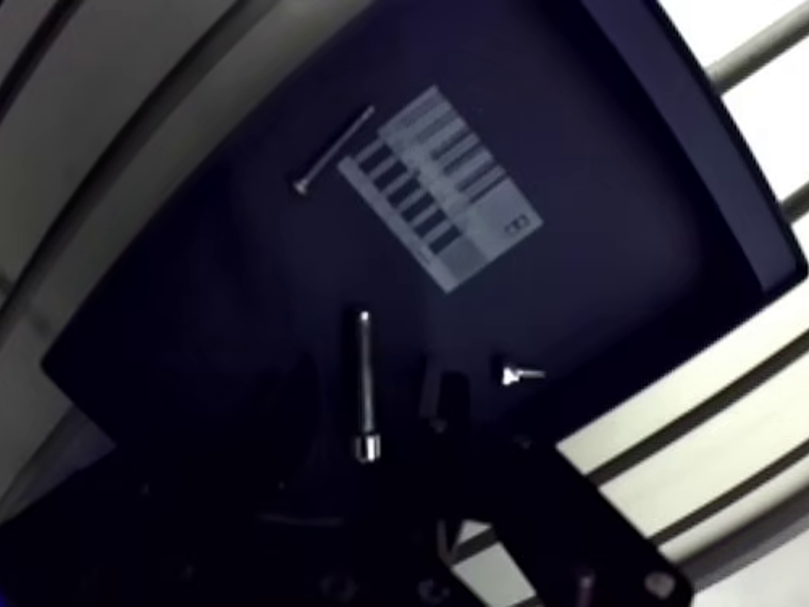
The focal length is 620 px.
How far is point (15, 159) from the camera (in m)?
0.165
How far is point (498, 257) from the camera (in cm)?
17.9
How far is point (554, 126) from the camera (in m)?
0.161
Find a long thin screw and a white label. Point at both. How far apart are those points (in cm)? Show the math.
Long thin screw: pixel (301, 184), depth ≈ 16.2 cm
White label: pixel (425, 173), depth ≈ 16.7 cm
Difference across the image ≈ 3.4 cm
Depth difference = 16.7 - 16.2 = 0.5 cm
Distance = √(difference across the image² + depth difference²) = √(3.4² + 0.5²) = 3.4 cm
